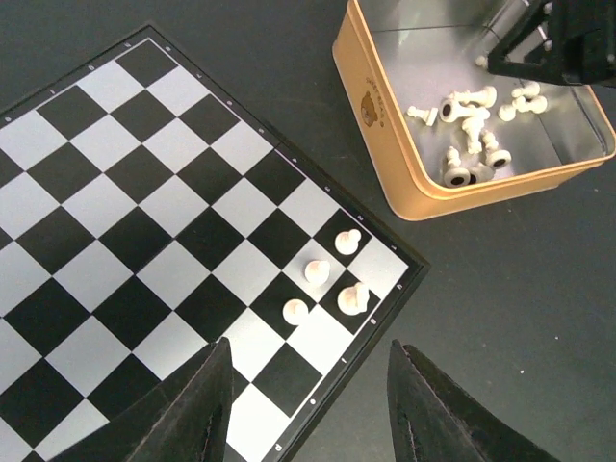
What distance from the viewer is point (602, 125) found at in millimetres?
301

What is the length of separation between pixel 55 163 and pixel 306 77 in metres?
0.20

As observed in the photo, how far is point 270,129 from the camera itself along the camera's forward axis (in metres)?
0.28

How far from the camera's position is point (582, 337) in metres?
0.30

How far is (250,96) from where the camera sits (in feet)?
0.99

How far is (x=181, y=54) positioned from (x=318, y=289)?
0.20m

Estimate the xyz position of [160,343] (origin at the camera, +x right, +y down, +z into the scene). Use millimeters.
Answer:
(-87, 64, 219)

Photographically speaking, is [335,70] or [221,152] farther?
[335,70]

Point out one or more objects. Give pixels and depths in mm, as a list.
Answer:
- board (144, 212): 240 mm
- tan tin (371, 102): 288 mm

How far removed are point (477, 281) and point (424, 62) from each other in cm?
20.5

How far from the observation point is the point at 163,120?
26.2 cm

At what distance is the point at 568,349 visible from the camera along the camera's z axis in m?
0.29

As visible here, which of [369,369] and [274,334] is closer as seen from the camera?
[274,334]

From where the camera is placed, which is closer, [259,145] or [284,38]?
[259,145]

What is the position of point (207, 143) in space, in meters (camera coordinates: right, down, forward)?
(-0.071, -0.063, 0.264)

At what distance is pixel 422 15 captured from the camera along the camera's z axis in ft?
1.12

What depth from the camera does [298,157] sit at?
276 millimetres

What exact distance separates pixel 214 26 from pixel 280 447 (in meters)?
0.32
